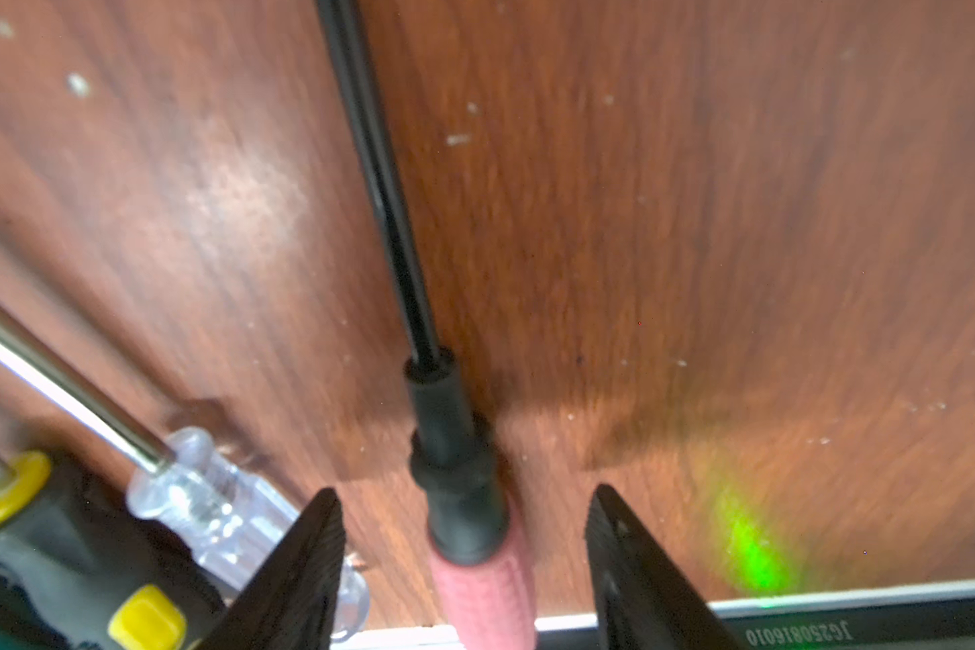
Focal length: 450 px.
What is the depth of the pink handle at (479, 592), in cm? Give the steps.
Actual size ≈ 2.1 cm
Edges: (440, 601), (533, 582)
Size in the image = √((533 - 440)² + (601 - 582)²) = 95 px
Distance from the camera = focal length · actual size / size in the image = 450 · 2.1 / 95 = 9.9 cm
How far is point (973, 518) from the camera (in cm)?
12.2
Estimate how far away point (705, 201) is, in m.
0.061
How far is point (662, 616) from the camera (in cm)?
6.3
